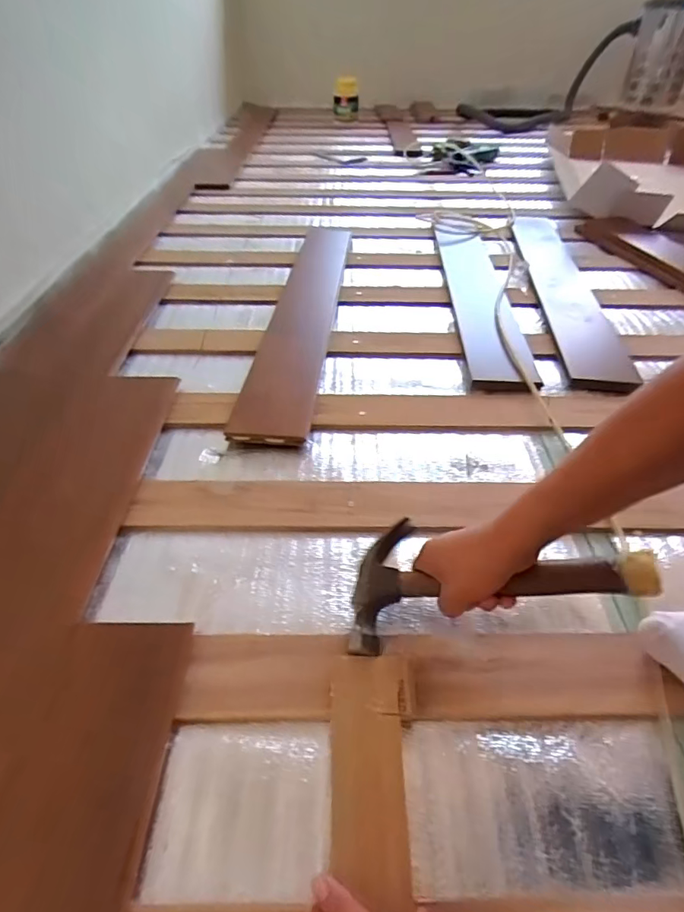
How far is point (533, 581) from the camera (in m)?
0.45
